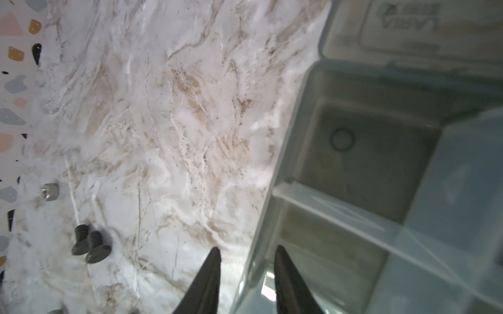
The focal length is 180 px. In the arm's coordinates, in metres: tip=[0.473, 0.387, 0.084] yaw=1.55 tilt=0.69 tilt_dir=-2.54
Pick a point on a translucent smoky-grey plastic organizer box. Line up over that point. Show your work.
Translucent smoky-grey plastic organizer box: at (383, 209)
Going straight down, the gripper lands at: (274, 228)
Offset right in the image: about 0.073 m
Offset up in the image: about 0.019 m
Image right, in the arm's axes = (cos(yaw), sin(yaw)) = (cos(1.55), sin(1.55)) = (0.021, 1.000)
Image up, in the arm's axes = (-sin(yaw), cos(yaw)) = (-1.000, 0.021)
Move = offset right * image right + offset up * image up = 0.073 * (0.021, 1.000) + 0.019 * (-1.000, 0.021) = (-0.017, 0.073) m
Target = tip + move = (0.473, 0.387) + (-0.017, 0.073) = (0.456, 0.460) m
Length of the move = sqrt((-0.017)^2 + 0.073^2) = 0.075 m
Lined up already (within 0.02 m)? 0.075 >= 0.02, so no
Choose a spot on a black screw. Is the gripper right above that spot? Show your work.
Black screw: at (100, 251)
Going straight down, the gripper lands at: (274, 228)
Offset right in the image: about -0.216 m
Offset up in the image: about -0.050 m
Image right, in the arm's axes = (cos(yaw), sin(yaw)) = (cos(1.55), sin(1.55)) = (0.021, 1.000)
Image up, in the arm's axes = (-sin(yaw), cos(yaw)) = (-1.000, 0.021)
Move = offset right * image right + offset up * image up = -0.216 * (0.021, 1.000) + (-0.050) * (-1.000, 0.021) = (0.045, -0.217) m
Target = tip + move = (0.473, 0.387) + (0.045, -0.217) = (0.518, 0.170) m
Length of the move = sqrt(0.045^2 + (-0.217)^2) = 0.222 m
Lined up (within 0.02 m)? 0.222 >= 0.02, so no
